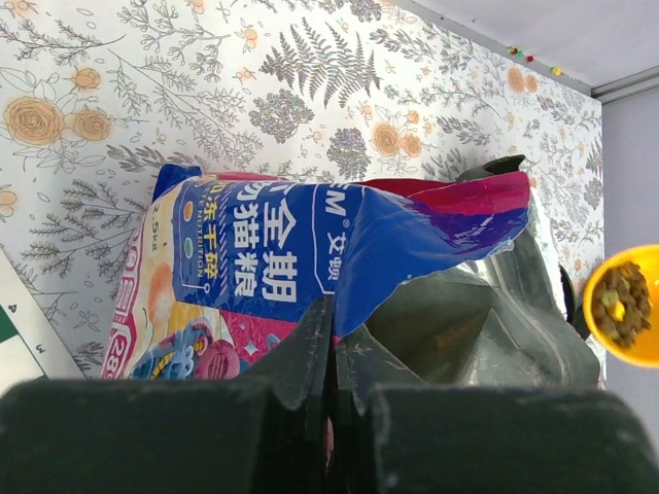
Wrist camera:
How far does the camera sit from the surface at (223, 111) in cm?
Roughly 43.9 cm.
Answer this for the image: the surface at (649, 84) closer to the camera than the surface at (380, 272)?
No.
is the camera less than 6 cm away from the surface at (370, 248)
No.
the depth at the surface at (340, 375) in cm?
Roughly 8.3 cm.
